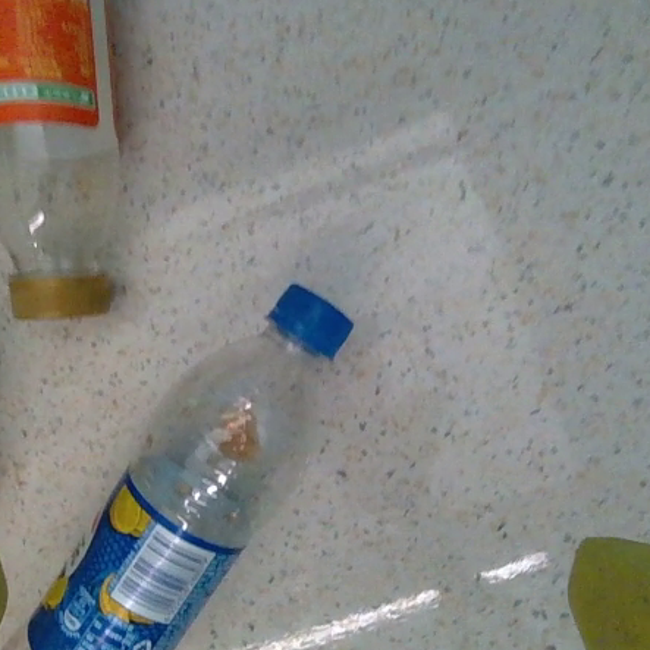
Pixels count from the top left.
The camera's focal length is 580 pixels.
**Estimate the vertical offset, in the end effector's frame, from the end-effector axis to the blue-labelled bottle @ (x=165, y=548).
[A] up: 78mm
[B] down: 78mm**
B

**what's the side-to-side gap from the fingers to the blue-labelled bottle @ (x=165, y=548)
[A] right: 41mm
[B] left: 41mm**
B

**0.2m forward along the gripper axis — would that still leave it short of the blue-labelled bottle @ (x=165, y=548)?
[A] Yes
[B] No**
B

